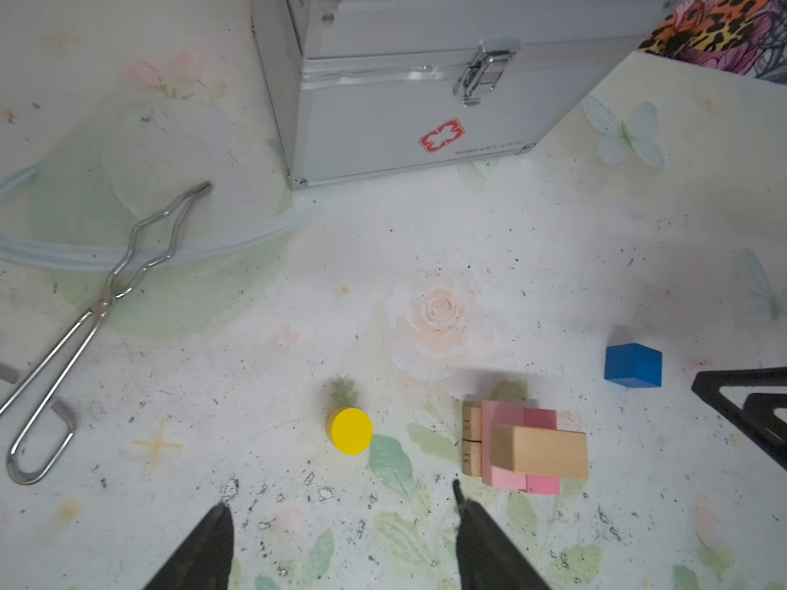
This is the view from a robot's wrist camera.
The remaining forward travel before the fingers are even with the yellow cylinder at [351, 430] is 139 millimetres.
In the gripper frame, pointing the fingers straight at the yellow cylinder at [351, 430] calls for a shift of 5 millimetres to the right and 98 millimetres down.
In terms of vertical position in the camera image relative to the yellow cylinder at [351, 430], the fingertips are further down.
